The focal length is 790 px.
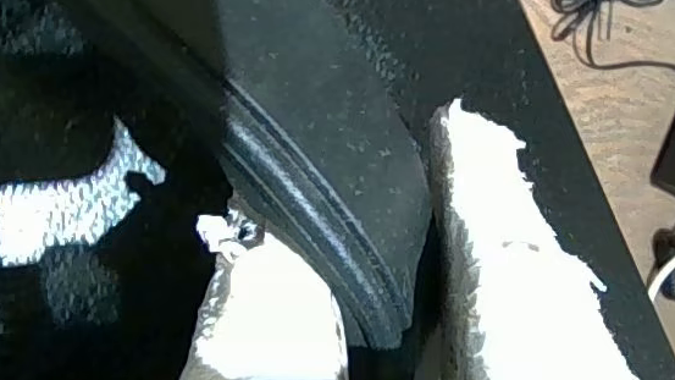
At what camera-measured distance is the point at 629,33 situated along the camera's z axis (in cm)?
64.3

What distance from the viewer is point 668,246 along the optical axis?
713mm

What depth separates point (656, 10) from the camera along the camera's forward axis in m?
0.649

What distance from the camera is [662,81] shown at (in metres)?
0.684
